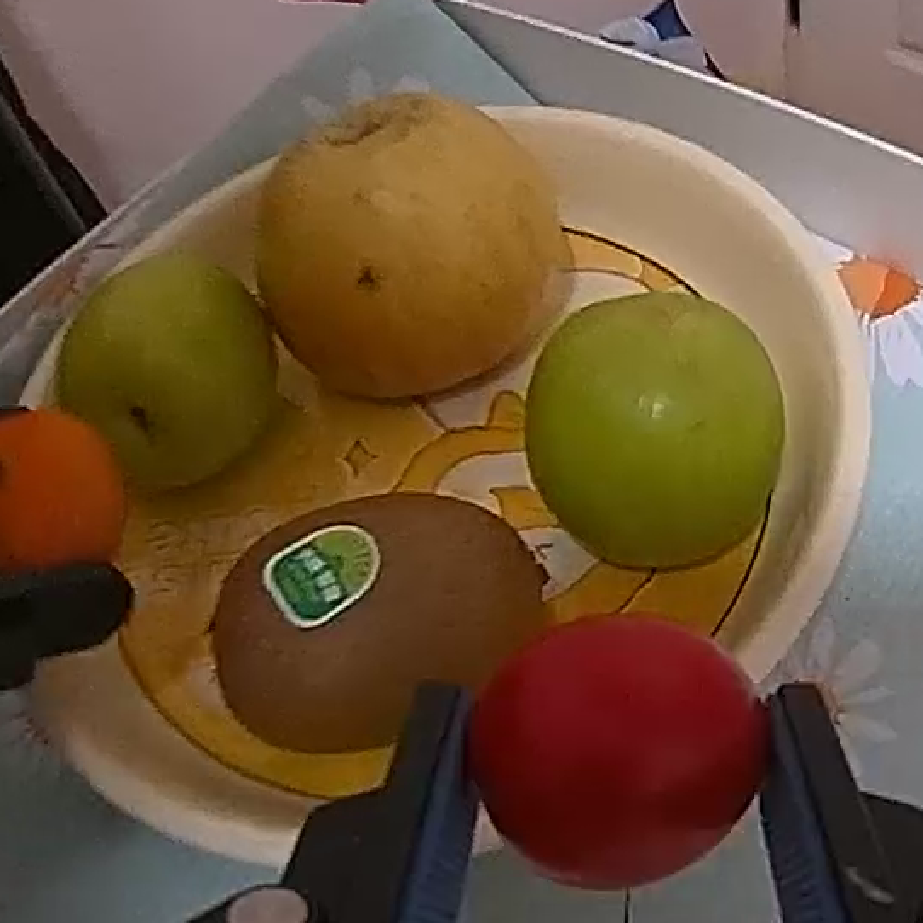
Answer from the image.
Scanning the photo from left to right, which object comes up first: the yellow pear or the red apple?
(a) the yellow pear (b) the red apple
a
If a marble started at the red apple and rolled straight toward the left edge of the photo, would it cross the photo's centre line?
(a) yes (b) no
a
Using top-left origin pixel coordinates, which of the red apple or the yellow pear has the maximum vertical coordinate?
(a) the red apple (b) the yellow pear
a
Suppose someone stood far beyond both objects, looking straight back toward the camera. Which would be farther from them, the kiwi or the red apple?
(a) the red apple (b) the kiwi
a
